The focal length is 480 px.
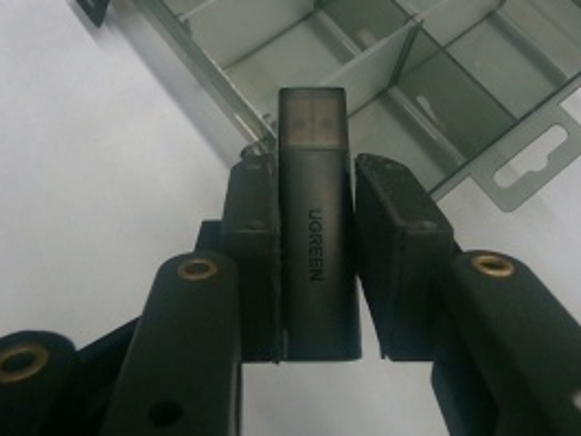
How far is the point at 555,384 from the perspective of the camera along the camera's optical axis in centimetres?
5.3

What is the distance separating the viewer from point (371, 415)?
164 millimetres

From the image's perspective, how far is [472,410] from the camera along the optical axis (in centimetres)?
6.4

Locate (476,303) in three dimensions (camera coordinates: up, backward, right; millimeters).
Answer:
(-12, -67, 26)

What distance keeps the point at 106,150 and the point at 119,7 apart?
0.225ft

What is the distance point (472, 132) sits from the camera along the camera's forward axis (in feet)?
0.567

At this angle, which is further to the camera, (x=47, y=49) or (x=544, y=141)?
(x=47, y=49)

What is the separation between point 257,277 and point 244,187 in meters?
0.021

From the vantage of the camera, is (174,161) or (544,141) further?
(174,161)

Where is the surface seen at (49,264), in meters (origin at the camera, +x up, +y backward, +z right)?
(-0.017, -0.175, -0.090)

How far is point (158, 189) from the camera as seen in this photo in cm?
18.4

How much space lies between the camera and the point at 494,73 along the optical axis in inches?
7.88

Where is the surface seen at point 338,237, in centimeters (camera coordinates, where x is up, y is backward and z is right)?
(-0.4, -9.8, 1.0)

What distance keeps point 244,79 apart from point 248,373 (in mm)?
116

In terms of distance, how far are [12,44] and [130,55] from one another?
52 millimetres

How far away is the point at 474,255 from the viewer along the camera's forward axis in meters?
0.078

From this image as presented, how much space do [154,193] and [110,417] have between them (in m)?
0.143

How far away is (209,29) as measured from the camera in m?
0.170

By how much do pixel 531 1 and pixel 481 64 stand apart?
42 millimetres

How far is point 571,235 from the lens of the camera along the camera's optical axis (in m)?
0.183
